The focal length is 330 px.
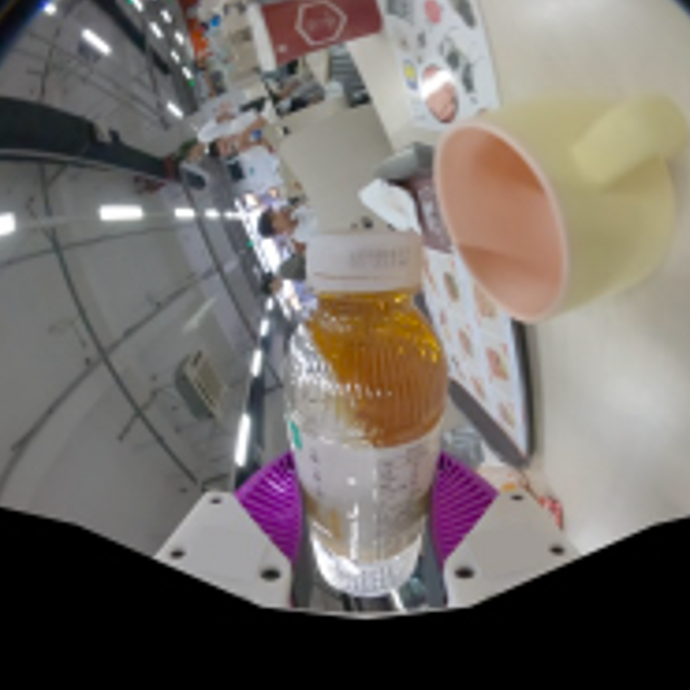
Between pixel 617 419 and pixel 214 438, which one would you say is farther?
pixel 214 438

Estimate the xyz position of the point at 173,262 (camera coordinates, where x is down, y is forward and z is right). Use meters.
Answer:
(-1.627, 5.926, -3.580)

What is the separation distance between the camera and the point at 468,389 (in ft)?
1.72

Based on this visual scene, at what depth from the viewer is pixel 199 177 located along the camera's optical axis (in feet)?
21.73

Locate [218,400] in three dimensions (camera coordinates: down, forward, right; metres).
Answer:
(0.843, 4.535, -1.880)

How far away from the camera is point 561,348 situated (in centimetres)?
22.8

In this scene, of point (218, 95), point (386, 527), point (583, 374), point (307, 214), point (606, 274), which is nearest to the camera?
point (606, 274)

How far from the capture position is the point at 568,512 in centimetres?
29.9

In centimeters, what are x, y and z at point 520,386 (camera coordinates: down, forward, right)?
(4.7, 31.4, 18.7)

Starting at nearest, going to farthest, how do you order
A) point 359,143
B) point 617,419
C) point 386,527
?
point 386,527
point 617,419
point 359,143

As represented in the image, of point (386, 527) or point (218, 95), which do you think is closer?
point (386, 527)

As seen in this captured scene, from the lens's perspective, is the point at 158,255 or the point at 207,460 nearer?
the point at 207,460

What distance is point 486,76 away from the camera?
0.481 feet

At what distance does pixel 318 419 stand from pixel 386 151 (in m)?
0.67

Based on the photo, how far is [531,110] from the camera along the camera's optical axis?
0.07m

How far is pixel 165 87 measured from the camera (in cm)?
483.5

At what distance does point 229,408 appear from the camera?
5.83 m

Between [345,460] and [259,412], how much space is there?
6359 millimetres

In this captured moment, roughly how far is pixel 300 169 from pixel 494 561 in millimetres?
738

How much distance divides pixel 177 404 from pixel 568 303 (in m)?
5.37

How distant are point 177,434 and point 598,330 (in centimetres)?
518.2

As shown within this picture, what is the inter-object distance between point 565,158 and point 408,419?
0.09 meters

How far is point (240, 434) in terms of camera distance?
4561 millimetres
